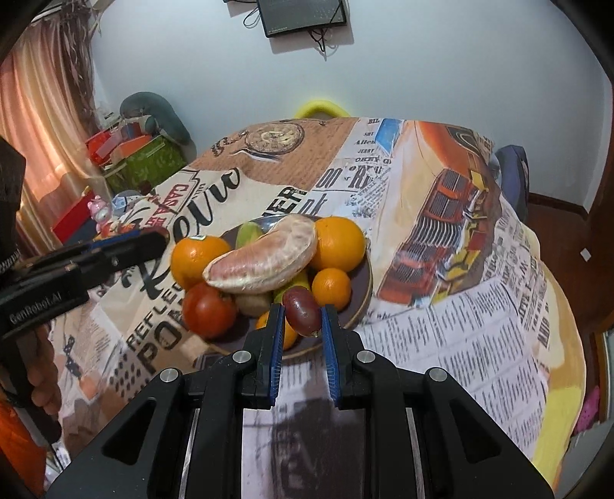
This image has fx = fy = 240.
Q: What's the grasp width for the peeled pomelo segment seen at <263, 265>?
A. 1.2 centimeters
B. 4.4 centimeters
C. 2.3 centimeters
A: B. 4.4 centimeters
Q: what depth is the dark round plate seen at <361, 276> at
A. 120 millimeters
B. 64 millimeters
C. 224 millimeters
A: C. 224 millimeters
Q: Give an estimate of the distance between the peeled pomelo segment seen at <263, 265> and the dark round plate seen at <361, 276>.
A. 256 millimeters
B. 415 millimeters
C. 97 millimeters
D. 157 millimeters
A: C. 97 millimeters
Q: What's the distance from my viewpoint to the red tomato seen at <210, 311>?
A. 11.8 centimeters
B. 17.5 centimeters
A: B. 17.5 centimeters
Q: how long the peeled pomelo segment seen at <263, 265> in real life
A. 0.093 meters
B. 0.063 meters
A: A. 0.093 meters
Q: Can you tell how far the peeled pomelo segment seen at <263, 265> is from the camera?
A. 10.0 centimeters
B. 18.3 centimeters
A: B. 18.3 centimeters
